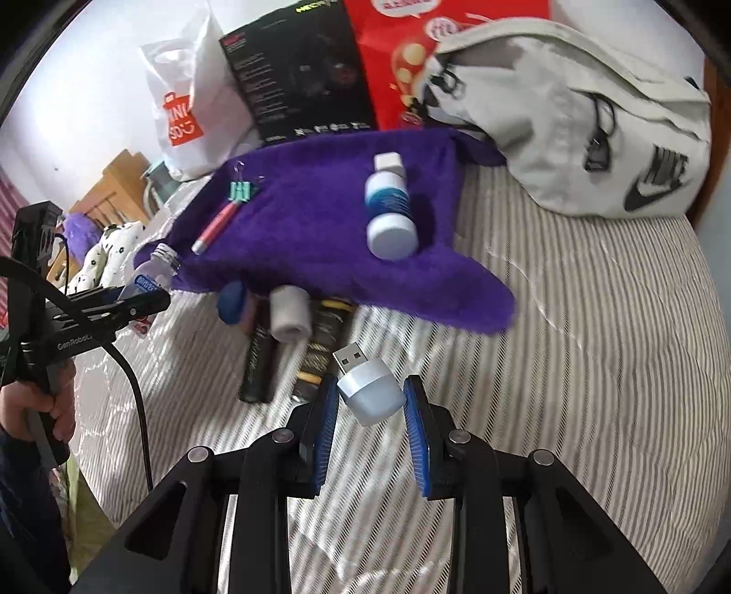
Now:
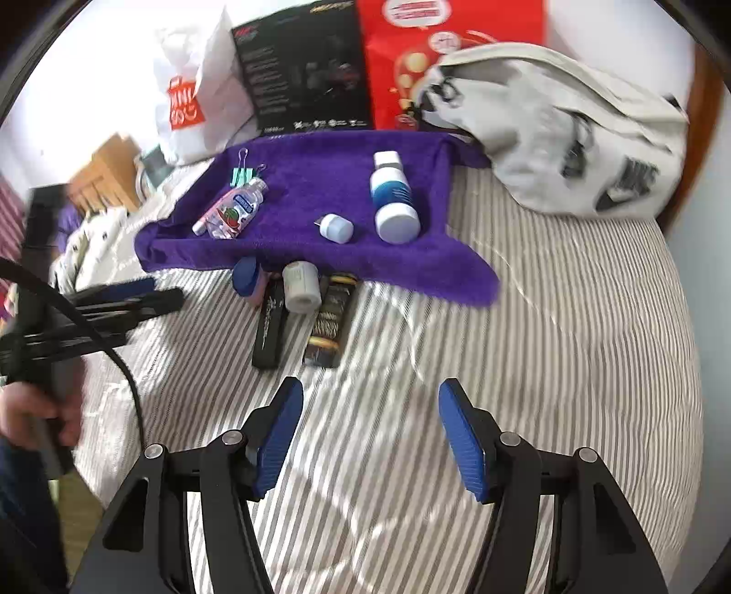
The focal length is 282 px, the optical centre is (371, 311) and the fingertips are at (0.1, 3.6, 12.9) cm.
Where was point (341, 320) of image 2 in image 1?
[332, 351]
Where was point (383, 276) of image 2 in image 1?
[378, 299]
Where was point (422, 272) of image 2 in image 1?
[421, 293]
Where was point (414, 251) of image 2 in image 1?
[412, 269]
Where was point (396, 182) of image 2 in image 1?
[390, 189]
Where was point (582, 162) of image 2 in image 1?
[607, 153]
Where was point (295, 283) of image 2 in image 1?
[282, 310]
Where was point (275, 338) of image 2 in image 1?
[263, 370]
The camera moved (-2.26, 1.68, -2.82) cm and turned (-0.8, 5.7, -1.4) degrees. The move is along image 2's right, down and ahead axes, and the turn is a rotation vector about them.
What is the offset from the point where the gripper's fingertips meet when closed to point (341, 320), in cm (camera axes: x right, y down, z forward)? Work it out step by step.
Match in image 1: (332, 351)
Lens distortion: small
Without the rotation = (332, 351) rotated by (0.8, -5.7, 1.4) degrees = (302, 346)
Disparity in x = 302 - 341 = -39 px
Pixels from centre = 302 - 371 = -69 px
Depth = (focal length · move right - pixels from centre · move ahead) / disparity = (282 · (-2.26) - (-69) · (-2.82)) / (-39) = (-637.32 - 194.58) / (-39) = -831.9 / (-39) = 21.3 cm
Right of the camera = (x - centre x) · depth / focal length = (341 - 371) · 21.3 / 282 = -2.3 cm
Down from the camera = (y - centre y) · depth / focal length = (320 - 311) · 21.3 / 282 = 0.7 cm
Offset = (right, down, depth) - fingertips = (-2.3, 0.7, 21.3) - (0.1, 3.6, 12.9) = (-2.4, -2.9, 8.4) cm
Between the fingers? no
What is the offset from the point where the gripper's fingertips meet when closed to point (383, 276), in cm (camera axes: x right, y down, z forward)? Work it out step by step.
Match in image 1: (378, 299)
Lens distortion: small
Without the rotation = (378, 299) rotated by (0.8, -5.7, 1.4) degrees = (350, 295)
Disparity in x = 350 - 383 = -33 px
Pixels from centre = 350 - 371 = -21 px
Depth = (focal length · move right - pixels from centre · move ahead) / disparity = (282 · (-2.26) - (-21) · (-2.82)) / (-33) = (-637.32 - 59.22) / (-33) = -696.54 / (-33) = 21.1 cm
Right of the camera = (x - centre x) · depth / focal length = (383 - 371) · 21.1 / 282 = 0.9 cm
Down from the camera = (y - centre y) · depth / focal length = (276 - 311) · 21.1 / 282 = -2.6 cm
Offset = (right, down, depth) - fingertips = (0.9, -2.6, 21.1) - (0.1, 3.6, 12.9) = (0.8, -6.2, 8.2) cm
Between the fingers? no
